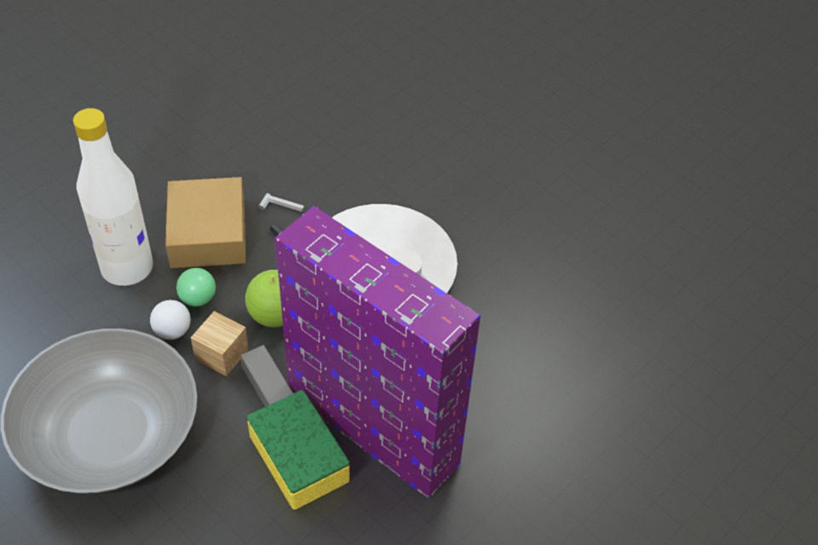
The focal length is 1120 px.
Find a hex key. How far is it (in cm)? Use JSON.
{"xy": [279, 203], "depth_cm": 135.8}
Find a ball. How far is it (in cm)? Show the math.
Position in the image: (196, 287)
Edges: (176, 287), (215, 287)
Span in the image = 215 - 176 = 39 px
True span ≈ 4.2 cm
Depth = focal length · true span / span in the image = 1120 · 4.2 / 39 = 120.6 cm
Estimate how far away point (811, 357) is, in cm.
124.6
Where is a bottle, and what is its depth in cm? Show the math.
Position in the image: (111, 204)
Edges: (81, 203), (136, 189)
Span in the image = √((136 - 81)² + (203 - 189)²) = 57 px
True span ≈ 5.8 cm
Depth = focal length · true span / span in the image = 1120 · 5.8 / 57 = 114.0 cm
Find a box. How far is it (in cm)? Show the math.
Position in the image: (205, 222)
Edges: (166, 224), (244, 220)
Span in the image = √((244 - 166)² + (224 - 220)²) = 78 px
True span ≈ 8.9 cm
Depth = focal length · true span / span in the image = 1120 · 8.9 / 78 = 127.8 cm
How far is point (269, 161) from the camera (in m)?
1.41
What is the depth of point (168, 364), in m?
1.17
